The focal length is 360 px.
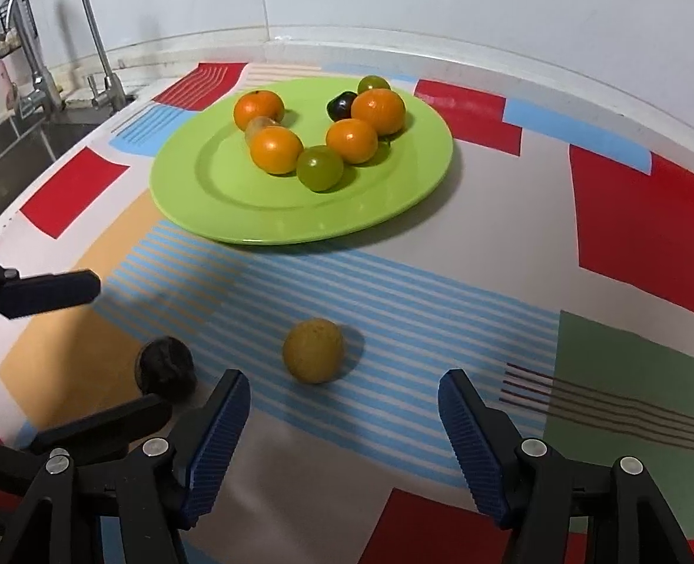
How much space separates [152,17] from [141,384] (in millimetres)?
521

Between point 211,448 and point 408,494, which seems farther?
point 408,494

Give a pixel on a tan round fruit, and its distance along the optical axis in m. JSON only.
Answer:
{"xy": [312, 349], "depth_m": 0.139}

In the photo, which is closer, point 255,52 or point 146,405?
point 146,405

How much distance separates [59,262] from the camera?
204 millimetres

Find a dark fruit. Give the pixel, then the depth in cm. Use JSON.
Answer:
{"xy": [164, 364], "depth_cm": 13.3}

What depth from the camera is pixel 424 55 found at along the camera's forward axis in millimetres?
294

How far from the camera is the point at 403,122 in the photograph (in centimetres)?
24.3

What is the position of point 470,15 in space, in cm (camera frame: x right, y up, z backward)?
(11.4, 24.4, -25.3)

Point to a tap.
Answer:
(27, 45)

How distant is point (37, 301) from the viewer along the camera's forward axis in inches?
4.69

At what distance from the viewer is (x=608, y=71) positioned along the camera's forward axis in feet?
0.741

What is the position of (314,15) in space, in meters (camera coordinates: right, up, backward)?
(-0.034, 0.285, -0.310)

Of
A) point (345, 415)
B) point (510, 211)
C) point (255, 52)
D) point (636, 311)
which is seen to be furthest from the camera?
point (255, 52)

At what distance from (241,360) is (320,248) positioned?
0.249ft

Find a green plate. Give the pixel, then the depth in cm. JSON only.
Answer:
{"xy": [397, 201], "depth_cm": 19.4}

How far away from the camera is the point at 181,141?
254 millimetres

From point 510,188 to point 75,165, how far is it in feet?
1.263

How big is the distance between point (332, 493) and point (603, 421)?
5.01 inches

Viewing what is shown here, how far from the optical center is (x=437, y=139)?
0.767 ft

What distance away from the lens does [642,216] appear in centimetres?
21.0

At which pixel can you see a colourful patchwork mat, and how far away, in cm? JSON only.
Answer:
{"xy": [633, 225], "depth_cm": 20.5}
